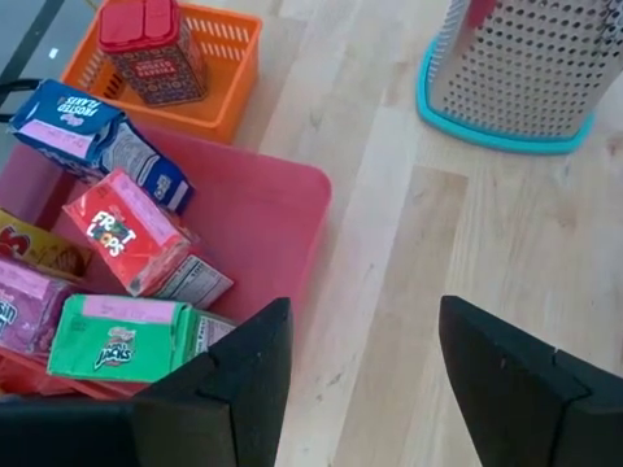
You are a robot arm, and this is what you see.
(1) If the red cereal box at pixel (149, 248) were shoved to the left across the picture, would it head toward the middle or the edge?
Options: the edge | the middle
Solution: the edge
(2) If this photo were printed on thin paper, held up to a light and viewed from the back, on which side would the red paprika tin at pixel (149, 47) be: left or right?
Options: right | left
Solution: right
